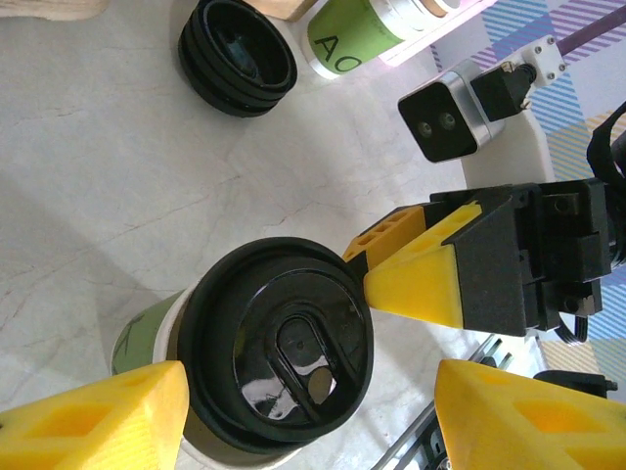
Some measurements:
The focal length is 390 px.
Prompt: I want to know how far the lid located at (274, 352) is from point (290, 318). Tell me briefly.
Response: roughly 1.4 centimetres

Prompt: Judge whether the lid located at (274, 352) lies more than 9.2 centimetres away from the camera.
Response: Yes

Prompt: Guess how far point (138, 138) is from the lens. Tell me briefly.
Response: 26.4 centimetres from the camera.

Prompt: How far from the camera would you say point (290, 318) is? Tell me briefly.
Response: Somewhere near 14.7 centimetres.

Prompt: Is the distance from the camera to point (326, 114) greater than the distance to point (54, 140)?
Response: Yes

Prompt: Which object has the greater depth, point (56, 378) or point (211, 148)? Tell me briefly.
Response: Point (211, 148).

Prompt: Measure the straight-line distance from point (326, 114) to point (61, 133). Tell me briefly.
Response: Around 25.9 centimetres, point to point.

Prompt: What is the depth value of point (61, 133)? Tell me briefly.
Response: Approximately 23.1 centimetres.

